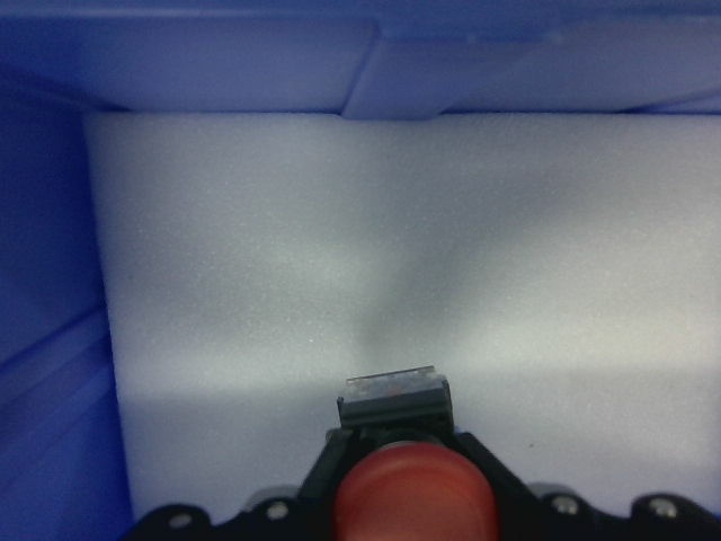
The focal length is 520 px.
Looking through the camera, the surface at [495, 473] is about 13.0 cm away.
In this image, the depth of the surface at [112, 134] is roughly 18.5 cm.
Measured in 3D, the distance from the surface at [517, 258] to the surface at [86, 485] is 17.7 cm.
The estimated depth of the surface at [194, 35] from the camera is 9.1 cm.
The surface at [82, 424] lies at roughly 18.1 cm from the camera.
